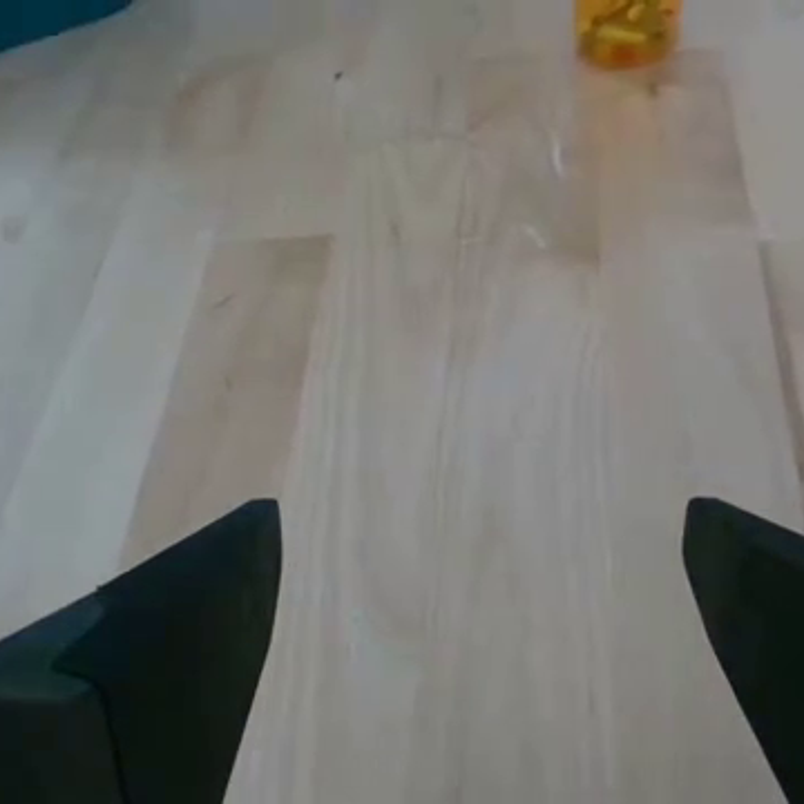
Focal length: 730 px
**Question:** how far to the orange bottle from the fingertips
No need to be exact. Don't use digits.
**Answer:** Twenty-three centimetres.

